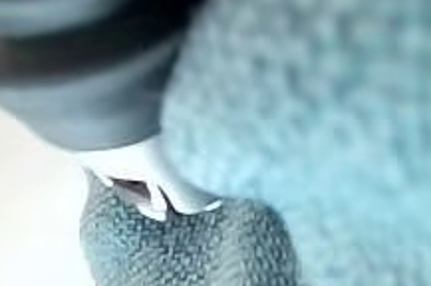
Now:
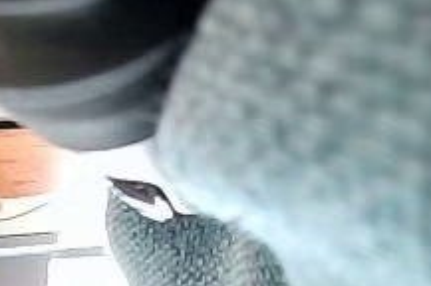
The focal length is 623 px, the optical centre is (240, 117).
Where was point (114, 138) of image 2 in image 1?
on the gripper
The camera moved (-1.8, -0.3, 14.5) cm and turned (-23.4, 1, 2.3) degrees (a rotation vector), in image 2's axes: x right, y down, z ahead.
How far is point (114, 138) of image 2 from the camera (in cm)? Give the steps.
Same point in image 1: it moves with the camera, so can't triangulate
Estimated depth ≈ 9.9 cm
